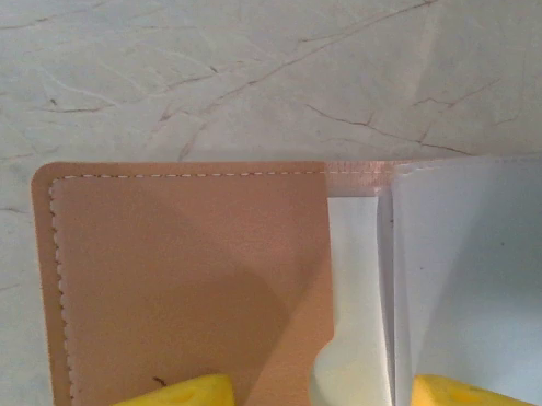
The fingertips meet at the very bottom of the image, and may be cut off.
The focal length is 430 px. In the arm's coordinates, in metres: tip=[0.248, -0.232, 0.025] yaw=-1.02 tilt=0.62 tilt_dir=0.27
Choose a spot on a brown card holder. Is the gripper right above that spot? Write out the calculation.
Brown card holder: pixel (182, 268)
Spot straight below the gripper: (315, 392)
Offset right in the image ≈ -0.029 m
Offset up in the image ≈ 0.029 m
Image right, in the arm's axes = (cos(yaw), sin(yaw)) = (cos(-1.02), sin(-1.02)) = (0.523, -0.852)
Image up, in the arm's axes = (-sin(yaw), cos(yaw)) = (0.852, 0.523)
Move = offset right × image right + offset up × image up = -0.029 × (0.523, -0.852) + 0.029 × (0.852, 0.523) = (0.010, 0.040) m
Target = tip + move = (0.248, -0.232) + (0.010, 0.040) = (0.258, -0.192) m
Distance to move = √(0.010² + 0.040²) = 0.041 m
Lined up (within 0.02 m)? 0.041 ≥ 0.02, so no
